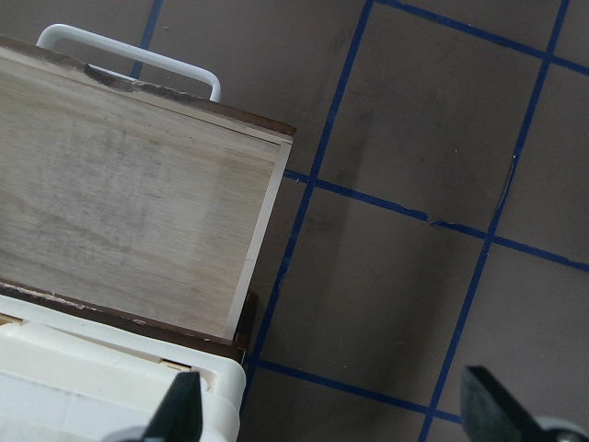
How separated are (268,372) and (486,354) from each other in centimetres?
28.0

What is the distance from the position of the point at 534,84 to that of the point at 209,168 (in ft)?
1.370

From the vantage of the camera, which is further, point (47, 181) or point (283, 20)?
point (283, 20)

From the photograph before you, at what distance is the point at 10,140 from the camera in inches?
15.74

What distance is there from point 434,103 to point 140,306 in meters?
0.410

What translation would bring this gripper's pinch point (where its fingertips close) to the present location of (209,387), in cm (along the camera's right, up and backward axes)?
(-6.8, -4.8, -11.3)

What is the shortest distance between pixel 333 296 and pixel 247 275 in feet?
0.652

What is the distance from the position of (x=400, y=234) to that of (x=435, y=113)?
156mm

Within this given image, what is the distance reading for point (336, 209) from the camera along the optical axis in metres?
0.531

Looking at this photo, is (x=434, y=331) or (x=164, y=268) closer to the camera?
(x=164, y=268)

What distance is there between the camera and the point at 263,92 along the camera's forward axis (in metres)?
0.521

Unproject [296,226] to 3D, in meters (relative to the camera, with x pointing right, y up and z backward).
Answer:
(0.001, -0.004, -0.530)

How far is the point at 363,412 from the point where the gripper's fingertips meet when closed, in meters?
0.433

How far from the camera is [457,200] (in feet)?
1.758

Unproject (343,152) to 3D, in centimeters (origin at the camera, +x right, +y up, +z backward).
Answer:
(5.9, 8.7, -52.8)

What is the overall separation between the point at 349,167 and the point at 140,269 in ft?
0.891

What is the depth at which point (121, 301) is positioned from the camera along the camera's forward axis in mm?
399

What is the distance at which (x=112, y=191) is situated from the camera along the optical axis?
405 millimetres

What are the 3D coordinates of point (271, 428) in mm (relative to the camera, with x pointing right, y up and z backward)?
(-31, -261, -542)

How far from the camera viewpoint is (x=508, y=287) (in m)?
0.544

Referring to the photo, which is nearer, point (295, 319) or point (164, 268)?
point (164, 268)

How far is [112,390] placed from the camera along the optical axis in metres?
0.234

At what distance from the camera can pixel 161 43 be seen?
51.5 cm

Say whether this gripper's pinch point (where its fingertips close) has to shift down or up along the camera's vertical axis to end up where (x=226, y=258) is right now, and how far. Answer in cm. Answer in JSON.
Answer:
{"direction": "up", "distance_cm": 2.4}

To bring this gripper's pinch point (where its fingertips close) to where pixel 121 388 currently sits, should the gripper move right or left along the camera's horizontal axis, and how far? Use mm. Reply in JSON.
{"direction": "left", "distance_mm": 110}
